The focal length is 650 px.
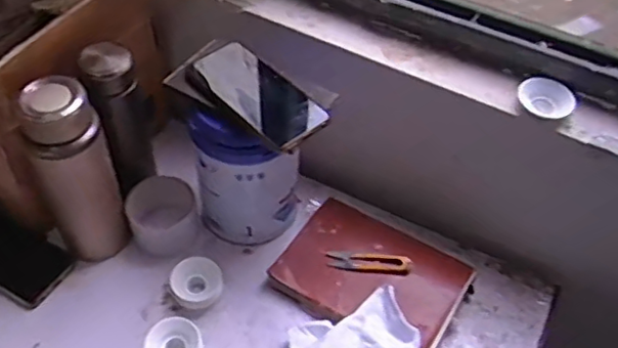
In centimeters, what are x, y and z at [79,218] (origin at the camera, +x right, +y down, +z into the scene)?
(-25.6, 5.0, 72.3)

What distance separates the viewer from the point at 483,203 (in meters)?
0.756

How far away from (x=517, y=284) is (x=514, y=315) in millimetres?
46

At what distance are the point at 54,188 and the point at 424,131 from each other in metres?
0.405

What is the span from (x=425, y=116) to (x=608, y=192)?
203 mm

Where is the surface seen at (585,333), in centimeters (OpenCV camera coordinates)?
(35.3, 20.3, 82.8)

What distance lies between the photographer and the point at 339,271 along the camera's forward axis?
0.755 m

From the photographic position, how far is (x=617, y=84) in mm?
648

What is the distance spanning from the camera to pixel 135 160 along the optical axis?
2.672ft

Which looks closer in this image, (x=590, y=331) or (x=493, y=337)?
(x=493, y=337)

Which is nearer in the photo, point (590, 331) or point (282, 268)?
point (282, 268)

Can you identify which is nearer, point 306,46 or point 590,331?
point 306,46

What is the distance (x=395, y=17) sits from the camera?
0.727 meters

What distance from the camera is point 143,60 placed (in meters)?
0.876

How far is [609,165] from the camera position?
25.37 inches

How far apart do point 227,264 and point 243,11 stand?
0.994 feet

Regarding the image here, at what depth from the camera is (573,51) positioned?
2.242 feet

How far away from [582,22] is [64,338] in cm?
69.0

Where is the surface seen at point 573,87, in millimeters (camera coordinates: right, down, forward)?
(271, -89, 666)

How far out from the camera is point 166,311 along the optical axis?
748 mm

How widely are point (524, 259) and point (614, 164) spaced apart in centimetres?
17.9
